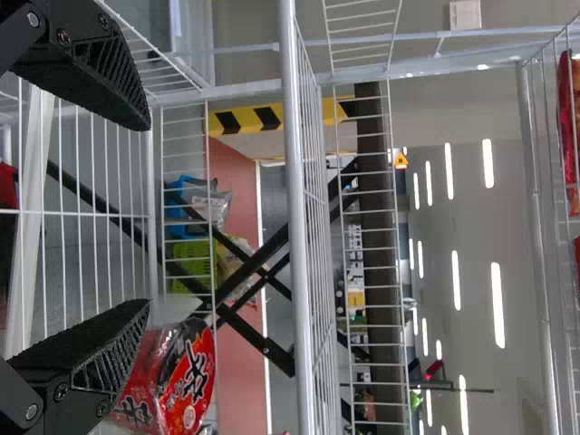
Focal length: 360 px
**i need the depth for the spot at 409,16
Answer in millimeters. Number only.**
1438

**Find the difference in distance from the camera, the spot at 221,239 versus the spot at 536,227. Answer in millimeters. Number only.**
651

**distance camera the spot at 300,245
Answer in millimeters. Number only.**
256

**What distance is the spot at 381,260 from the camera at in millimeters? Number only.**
493

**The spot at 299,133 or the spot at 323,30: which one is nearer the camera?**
spot at 299,133

